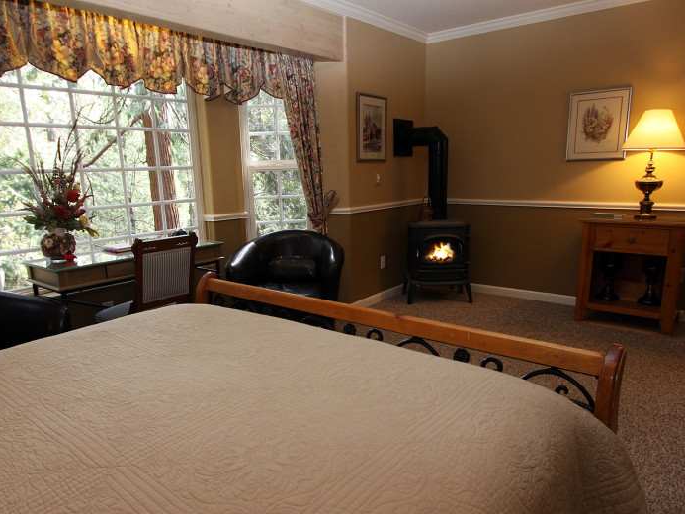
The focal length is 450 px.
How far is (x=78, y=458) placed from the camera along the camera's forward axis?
2.83ft

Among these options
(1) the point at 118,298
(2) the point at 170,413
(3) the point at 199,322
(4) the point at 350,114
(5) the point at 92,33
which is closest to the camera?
(2) the point at 170,413

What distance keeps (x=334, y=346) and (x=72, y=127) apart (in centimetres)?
257

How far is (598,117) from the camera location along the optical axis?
12.9 ft

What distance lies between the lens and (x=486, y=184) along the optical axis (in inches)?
182

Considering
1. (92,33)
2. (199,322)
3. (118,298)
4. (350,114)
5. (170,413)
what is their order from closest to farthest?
(170,413) < (199,322) < (92,33) < (118,298) < (350,114)

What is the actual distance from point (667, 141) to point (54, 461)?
406 cm

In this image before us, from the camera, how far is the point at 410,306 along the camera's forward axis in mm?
4314

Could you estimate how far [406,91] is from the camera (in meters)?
4.56

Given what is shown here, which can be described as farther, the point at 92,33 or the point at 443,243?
the point at 443,243

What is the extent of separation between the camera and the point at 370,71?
407 centimetres

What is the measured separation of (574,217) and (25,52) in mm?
4258

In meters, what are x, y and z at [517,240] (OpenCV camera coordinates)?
(1.73, -0.16, 4.52)

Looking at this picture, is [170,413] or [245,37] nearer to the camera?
[170,413]

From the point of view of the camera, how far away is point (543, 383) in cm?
270

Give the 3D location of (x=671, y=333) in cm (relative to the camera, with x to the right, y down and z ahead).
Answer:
(246, 57, 347)

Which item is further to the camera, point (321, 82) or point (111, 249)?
point (321, 82)

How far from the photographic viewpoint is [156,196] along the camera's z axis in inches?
136

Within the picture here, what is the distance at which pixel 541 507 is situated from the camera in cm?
84

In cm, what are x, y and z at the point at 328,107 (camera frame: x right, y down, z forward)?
(-12, -131, 395)

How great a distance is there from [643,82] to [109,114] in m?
4.15

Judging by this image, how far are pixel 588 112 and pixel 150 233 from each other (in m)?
3.79

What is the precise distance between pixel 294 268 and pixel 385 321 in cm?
184
